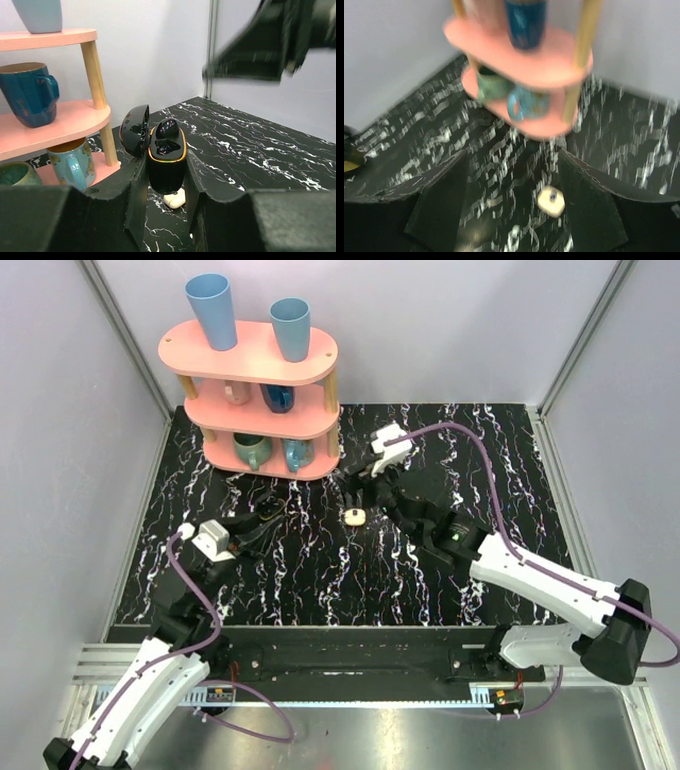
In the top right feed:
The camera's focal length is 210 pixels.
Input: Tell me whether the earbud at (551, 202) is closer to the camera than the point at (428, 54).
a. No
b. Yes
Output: b
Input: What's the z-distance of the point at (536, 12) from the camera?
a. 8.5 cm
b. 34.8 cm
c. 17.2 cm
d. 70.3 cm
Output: b
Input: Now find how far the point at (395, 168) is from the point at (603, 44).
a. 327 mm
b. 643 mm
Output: b
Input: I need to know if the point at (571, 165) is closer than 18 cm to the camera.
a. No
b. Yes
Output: b
